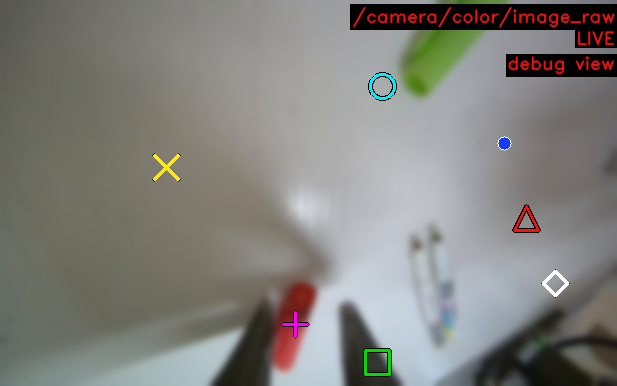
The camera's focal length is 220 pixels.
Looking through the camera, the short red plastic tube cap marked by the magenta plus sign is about 9 cm away.
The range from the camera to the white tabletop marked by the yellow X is 6 cm.
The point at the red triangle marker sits 16 cm from the camera.
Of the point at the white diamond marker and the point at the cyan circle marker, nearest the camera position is the point at the cyan circle marker.
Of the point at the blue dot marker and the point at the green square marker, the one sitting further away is the point at the blue dot marker.
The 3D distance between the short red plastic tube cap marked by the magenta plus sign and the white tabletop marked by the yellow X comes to 8 cm.
